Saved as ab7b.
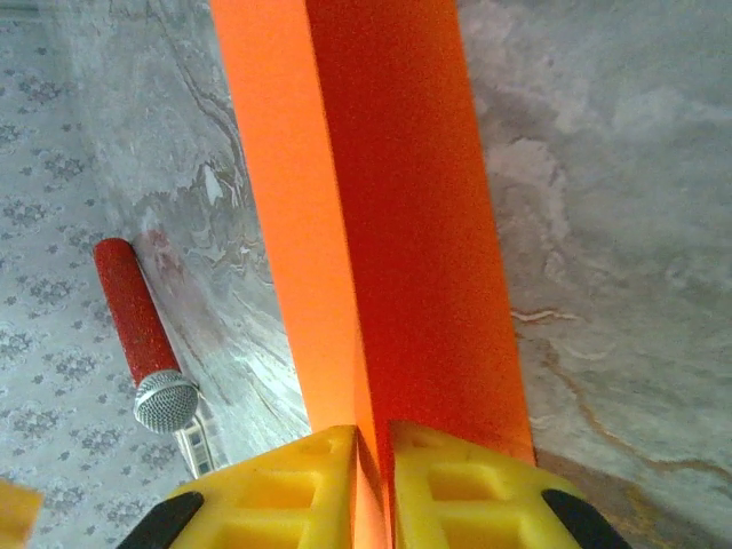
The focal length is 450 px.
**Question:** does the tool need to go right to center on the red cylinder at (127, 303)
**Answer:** Nope

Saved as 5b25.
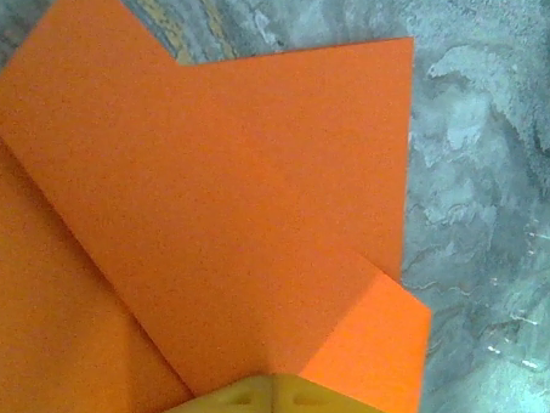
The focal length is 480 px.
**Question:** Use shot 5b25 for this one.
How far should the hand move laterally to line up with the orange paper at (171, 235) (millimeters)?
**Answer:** Left: 14 millimetres

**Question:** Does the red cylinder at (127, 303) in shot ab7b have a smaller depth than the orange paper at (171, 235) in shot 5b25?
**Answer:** Nope

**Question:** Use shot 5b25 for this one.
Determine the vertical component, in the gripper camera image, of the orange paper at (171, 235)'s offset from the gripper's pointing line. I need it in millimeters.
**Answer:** Up: 41 millimetres

